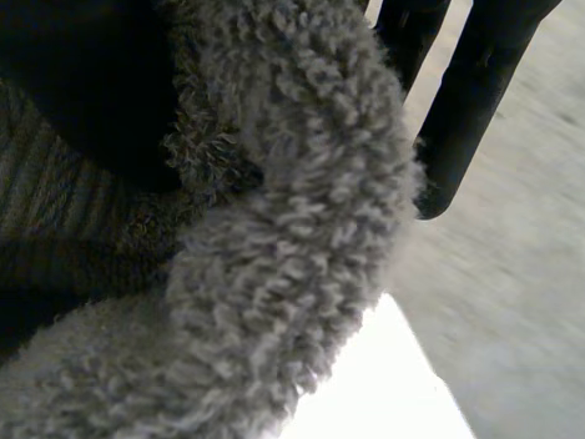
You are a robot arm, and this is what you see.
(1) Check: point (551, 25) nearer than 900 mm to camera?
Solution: Yes.
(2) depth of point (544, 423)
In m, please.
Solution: About 0.602 m from the camera.
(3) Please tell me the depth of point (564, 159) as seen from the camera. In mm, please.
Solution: I'd estimate 509 mm.
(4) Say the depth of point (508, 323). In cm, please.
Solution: 56.2 cm from the camera.
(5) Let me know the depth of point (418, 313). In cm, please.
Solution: I'd estimate 55.5 cm.
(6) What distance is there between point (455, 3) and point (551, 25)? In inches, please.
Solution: Roughly 3.8 in in a straight line.
